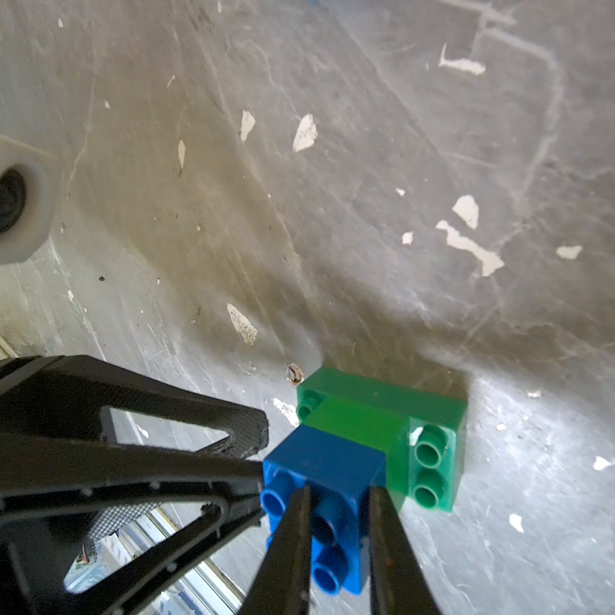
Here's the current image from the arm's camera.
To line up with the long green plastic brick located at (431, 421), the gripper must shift right.
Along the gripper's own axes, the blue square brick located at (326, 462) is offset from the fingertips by 0.3 centimeters left, 0.7 centimeters up and 0.8 centimeters forward.
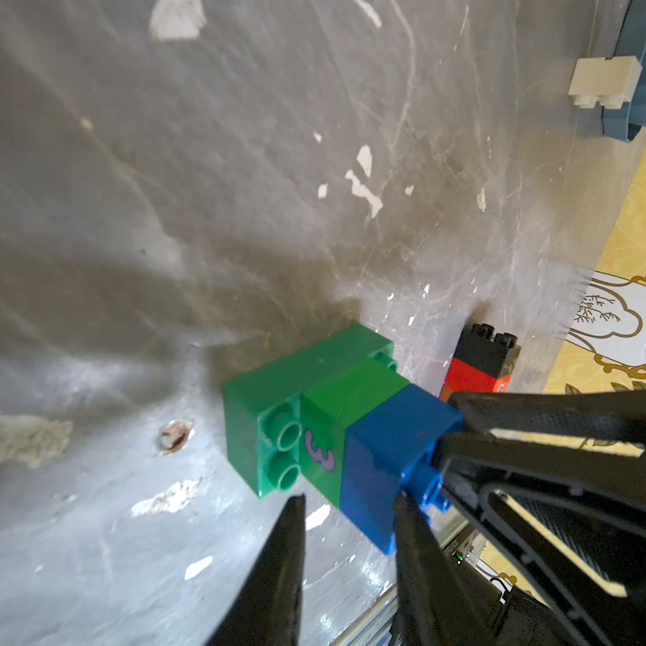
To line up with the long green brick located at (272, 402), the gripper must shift left.
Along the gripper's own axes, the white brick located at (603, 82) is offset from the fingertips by 16.4 centimeters right, 10.8 centimeters up and 20.2 centimeters forward.
